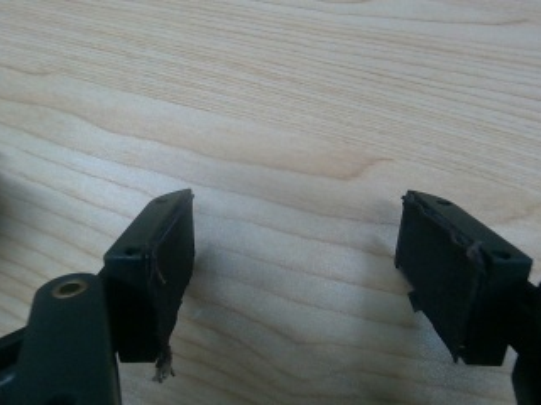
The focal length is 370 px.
Straight-line distance, the surface at x=158, y=201 to the surface at x=249, y=383: 5.1 centimeters.
Weighing the surface at x=213, y=152 against the surface at x=291, y=287 for camera distance, the nearer is the surface at x=291, y=287.
Along the optical axis, the surface at x=523, y=76 is offset behind the surface at x=249, y=383 by 5.8 centimeters.
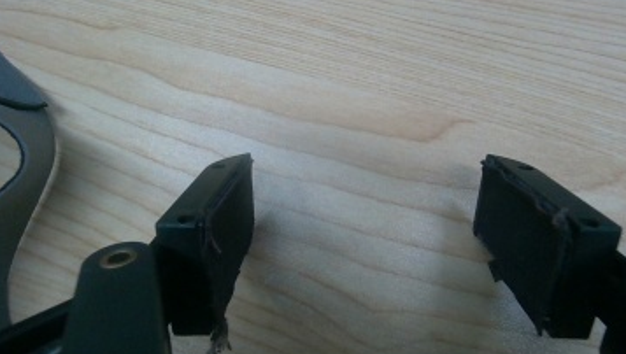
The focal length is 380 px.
Straight-line distance, the surface at x=60, y=63 to the surface at x=446, y=286: 15.2 centimeters.
Weighing the surface at x=540, y=256 against the surface at x=237, y=314 for camera distance, the nearer is the surface at x=540, y=256.
Along the optical axis, the surface at x=60, y=63 is offset behind the surface at x=598, y=337 by 6.1 centimeters.
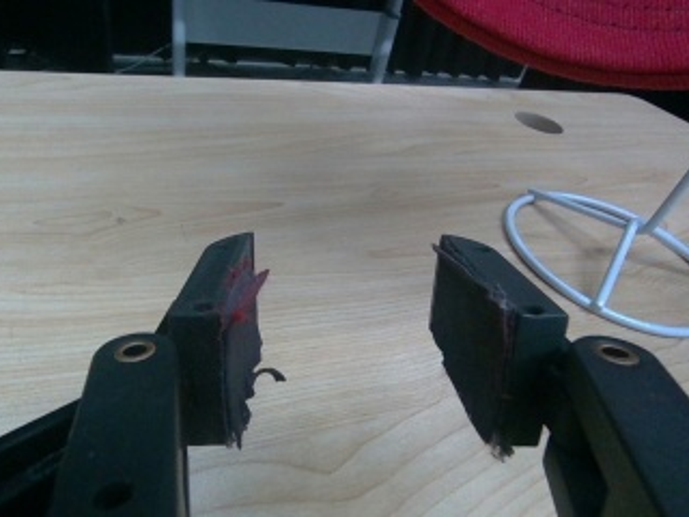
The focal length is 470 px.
Straight-line distance, the surface at x=339, y=89 to the surface at x=599, y=492: 43.2 centimeters.
Weighing the surface at x=270, y=276 against the surface at x=242, y=248 for camera distance, the nearer is the surface at x=242, y=248.
Along the optical axis, the surface at x=242, y=375 is offset behind the surface at x=599, y=492 by 2.1 centimeters.
